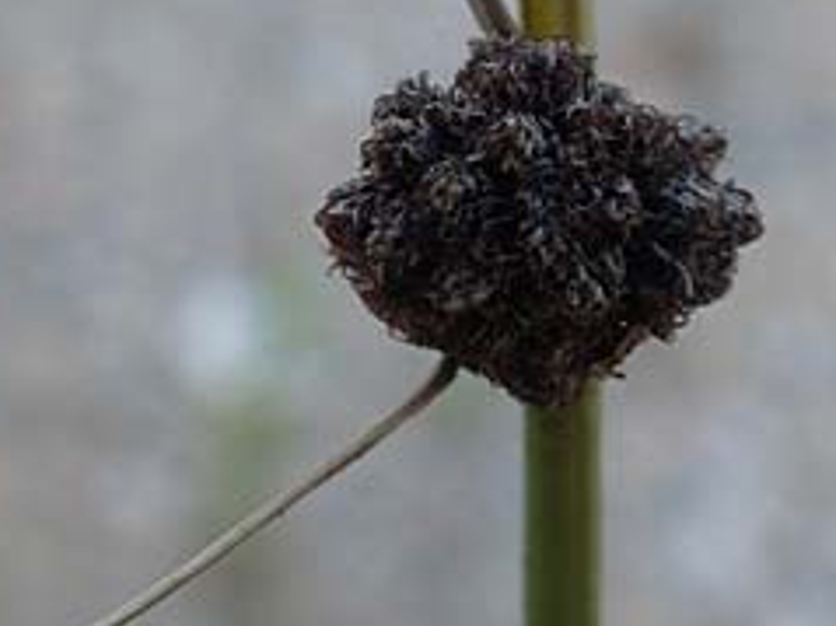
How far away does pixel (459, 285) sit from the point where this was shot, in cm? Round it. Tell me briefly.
The depth at pixel (459, 285) is 9 centimetres.
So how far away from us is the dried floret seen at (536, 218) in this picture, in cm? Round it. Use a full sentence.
The camera is separated from the dried floret seen at (536, 218) by 9 centimetres.
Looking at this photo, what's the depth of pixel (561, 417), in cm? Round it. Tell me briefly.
In camera coordinates, pixel (561, 417) has a depth of 9 centimetres.
